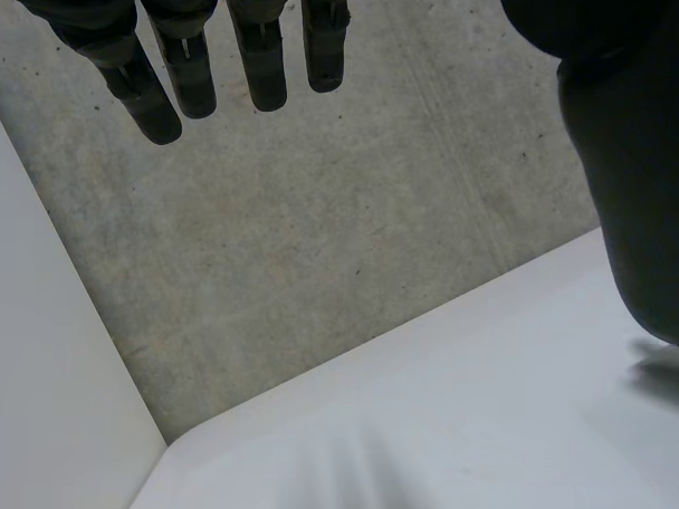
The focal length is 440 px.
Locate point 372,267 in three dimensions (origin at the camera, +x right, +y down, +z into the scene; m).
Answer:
(0.049, 0.019, 0.652)

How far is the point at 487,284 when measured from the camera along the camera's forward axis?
0.65 meters

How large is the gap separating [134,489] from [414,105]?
61.8 cm

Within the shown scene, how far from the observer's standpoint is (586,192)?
26.78 inches

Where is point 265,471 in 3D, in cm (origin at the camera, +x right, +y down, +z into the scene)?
(-6.8, 20.0, 39.9)

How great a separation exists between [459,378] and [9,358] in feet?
1.39

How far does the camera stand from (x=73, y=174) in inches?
23.98

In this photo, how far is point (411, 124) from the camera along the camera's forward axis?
2.136 ft

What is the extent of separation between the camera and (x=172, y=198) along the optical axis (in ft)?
2.04

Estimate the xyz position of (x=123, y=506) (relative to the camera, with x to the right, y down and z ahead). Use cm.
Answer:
(-22.9, 26.7, 45.8)

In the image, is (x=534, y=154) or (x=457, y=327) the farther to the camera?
(x=534, y=154)

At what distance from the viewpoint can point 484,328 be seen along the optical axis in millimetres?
484

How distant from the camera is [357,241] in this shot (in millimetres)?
649

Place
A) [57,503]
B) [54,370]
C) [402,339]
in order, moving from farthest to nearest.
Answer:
[402,339] → [54,370] → [57,503]

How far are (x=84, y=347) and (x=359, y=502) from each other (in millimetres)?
412

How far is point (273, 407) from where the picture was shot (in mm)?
555

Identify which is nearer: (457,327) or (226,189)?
(457,327)

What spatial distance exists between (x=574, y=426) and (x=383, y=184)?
449mm

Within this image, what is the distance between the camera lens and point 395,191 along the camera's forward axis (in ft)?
2.14

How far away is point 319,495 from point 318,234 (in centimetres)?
38.2

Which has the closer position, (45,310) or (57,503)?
(57,503)

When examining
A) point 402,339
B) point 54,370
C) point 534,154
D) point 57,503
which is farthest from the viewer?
point 534,154

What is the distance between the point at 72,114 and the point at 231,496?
0.54 m
